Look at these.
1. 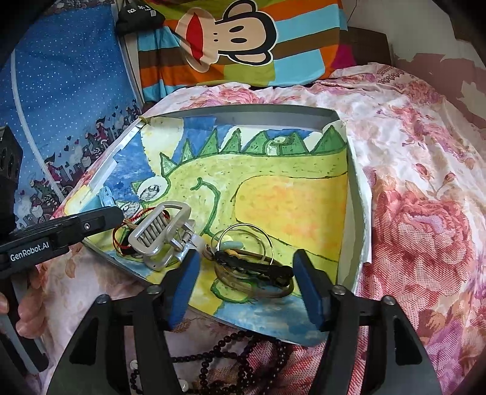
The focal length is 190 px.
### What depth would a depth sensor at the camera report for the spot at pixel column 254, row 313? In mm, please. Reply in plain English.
Depth: 95 millimeters.

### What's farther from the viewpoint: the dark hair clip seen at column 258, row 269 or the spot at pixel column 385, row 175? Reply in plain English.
The spot at pixel column 385, row 175 is farther.

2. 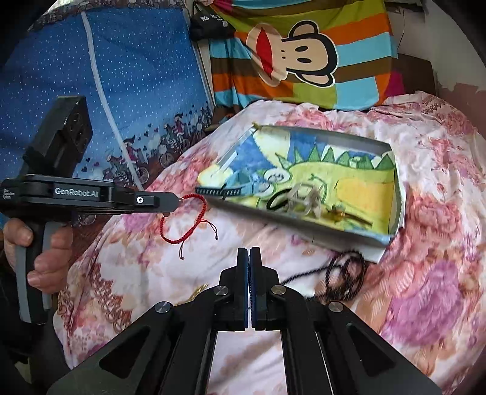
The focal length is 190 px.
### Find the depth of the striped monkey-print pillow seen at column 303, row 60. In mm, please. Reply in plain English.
Around 1031 millimeters.

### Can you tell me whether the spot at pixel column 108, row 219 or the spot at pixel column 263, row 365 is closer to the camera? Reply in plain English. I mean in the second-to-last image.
The spot at pixel column 263, row 365 sits closer.

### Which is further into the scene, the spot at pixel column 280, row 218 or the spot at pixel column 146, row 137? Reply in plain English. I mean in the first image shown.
The more distant is the spot at pixel column 146, row 137.

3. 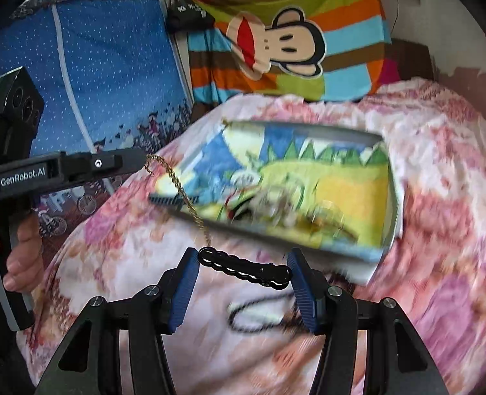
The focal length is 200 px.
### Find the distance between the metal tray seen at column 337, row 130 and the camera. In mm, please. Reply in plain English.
Close to 337 millimeters.

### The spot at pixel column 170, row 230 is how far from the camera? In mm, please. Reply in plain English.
About 289 millimeters.

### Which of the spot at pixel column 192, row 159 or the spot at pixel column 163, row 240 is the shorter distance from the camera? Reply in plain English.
Going with the spot at pixel column 163, row 240.

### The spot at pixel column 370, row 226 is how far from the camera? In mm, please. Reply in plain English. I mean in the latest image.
Somewhere near 215 millimeters.

